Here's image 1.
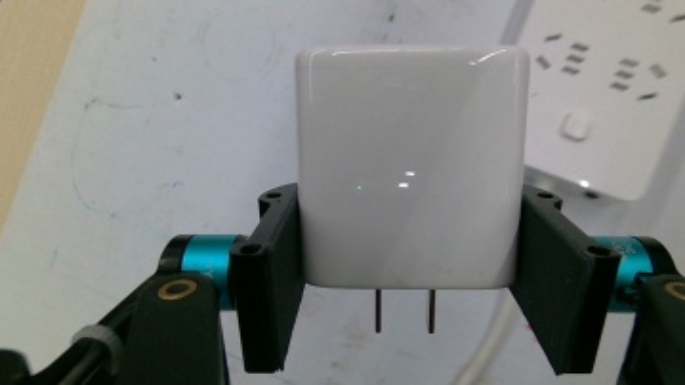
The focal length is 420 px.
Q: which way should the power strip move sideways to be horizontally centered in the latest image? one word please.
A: left
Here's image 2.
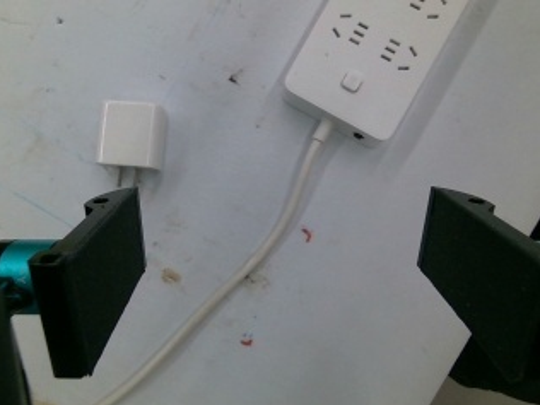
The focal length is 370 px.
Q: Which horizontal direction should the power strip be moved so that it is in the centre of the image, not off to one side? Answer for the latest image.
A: left
